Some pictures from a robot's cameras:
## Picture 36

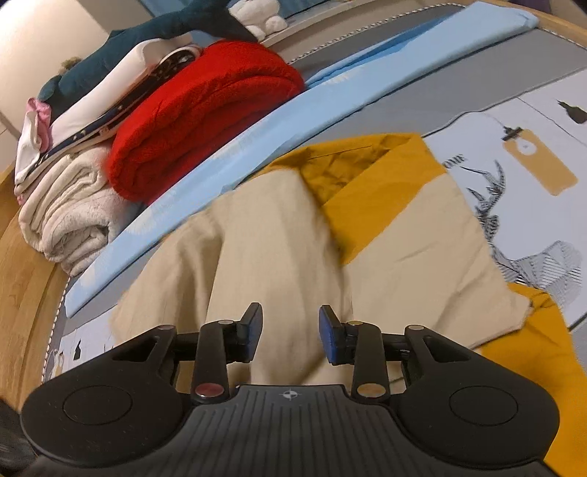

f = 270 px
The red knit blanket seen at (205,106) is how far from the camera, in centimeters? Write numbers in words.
fifty-three centimetres
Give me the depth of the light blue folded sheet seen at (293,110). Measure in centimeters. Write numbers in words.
fifty-four centimetres
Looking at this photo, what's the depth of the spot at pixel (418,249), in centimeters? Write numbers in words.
twenty-four centimetres
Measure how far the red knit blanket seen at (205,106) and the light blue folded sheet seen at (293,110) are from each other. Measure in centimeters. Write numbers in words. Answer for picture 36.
twenty centimetres
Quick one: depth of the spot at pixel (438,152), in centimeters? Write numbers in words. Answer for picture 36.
thirty-two centimetres
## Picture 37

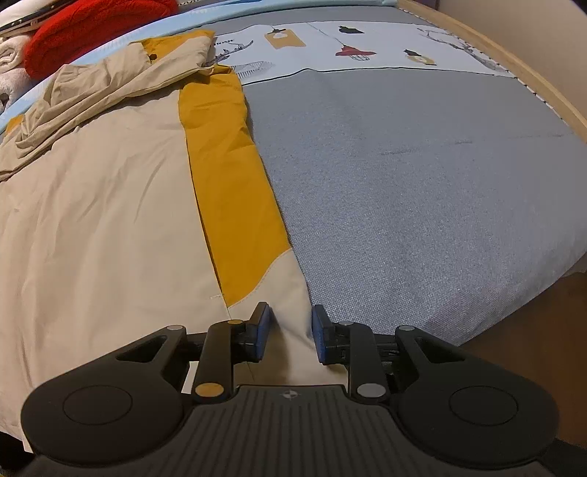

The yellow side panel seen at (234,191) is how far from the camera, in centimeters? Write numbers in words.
twenty centimetres
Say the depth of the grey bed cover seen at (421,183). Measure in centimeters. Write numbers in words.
twenty-three centimetres
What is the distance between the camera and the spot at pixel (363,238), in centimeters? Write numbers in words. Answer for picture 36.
twenty-eight centimetres
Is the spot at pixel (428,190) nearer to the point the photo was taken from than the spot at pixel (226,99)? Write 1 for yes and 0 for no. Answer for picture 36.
1
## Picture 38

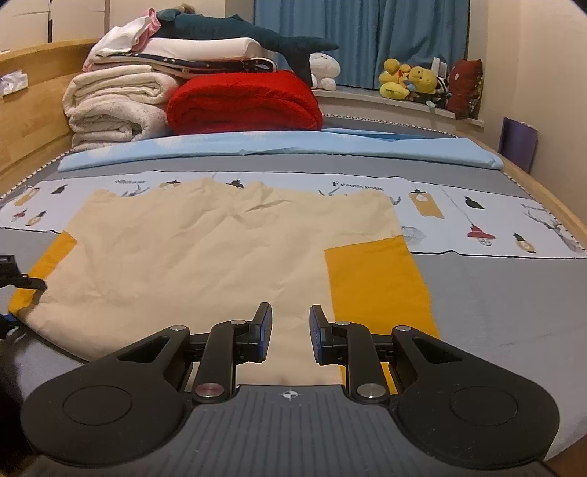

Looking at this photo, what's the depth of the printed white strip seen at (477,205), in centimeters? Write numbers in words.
fifty-nine centimetres
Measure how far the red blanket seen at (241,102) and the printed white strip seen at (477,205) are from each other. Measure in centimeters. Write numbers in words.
eighty centimetres
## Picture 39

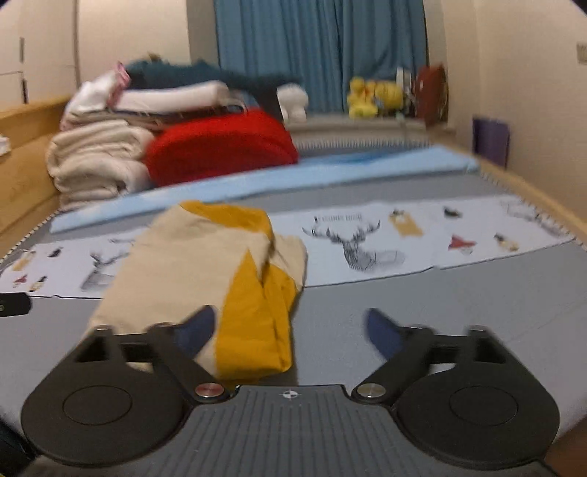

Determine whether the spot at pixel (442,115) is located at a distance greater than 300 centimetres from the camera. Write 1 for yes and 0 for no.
0
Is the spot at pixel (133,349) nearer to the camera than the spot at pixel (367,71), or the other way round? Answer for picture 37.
the spot at pixel (133,349)
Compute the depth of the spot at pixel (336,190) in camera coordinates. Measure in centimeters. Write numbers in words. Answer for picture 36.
thirty-five centimetres
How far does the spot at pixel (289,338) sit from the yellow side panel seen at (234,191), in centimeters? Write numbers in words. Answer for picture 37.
twelve centimetres
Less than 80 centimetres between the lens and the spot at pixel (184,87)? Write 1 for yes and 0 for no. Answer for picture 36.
1
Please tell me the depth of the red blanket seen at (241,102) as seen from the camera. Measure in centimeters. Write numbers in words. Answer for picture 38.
eighty-three centimetres
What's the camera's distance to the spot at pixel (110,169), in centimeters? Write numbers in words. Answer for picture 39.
eighty-eight centimetres
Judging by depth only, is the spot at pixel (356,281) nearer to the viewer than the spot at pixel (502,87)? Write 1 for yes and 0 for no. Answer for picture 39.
1
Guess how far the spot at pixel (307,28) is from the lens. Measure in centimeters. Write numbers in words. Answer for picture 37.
forty-seven centimetres
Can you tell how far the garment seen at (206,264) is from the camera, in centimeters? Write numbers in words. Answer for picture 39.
forty centimetres
